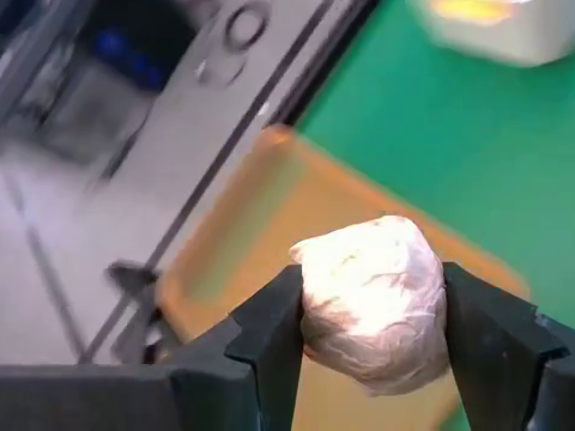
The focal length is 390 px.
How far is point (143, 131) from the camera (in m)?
2.192
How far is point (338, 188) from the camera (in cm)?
36.6
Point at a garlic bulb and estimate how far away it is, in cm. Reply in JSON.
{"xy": [373, 298], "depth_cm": 8.9}
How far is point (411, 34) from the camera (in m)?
0.385
